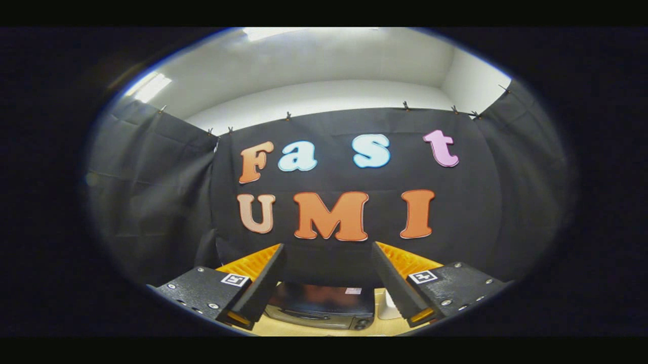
From where the picture was taken, point (x=231, y=110) is about 1.6 meters away.
In camera coordinates, point (x=330, y=87) has a depth of 1.6 meters.
Point (x=331, y=97) and point (x=231, y=110) sit about 1.3 meters from each other.
Taking depth into account, point (x=394, y=166) and point (x=297, y=210) are 0.5 meters apart.
The camera depth at point (x=368, y=206) is 0.7 meters.
Point (x=361, y=105) has a depth from the camera of 1.5 meters.
The distance between the lens and point (x=331, y=97) is 1.6 meters.
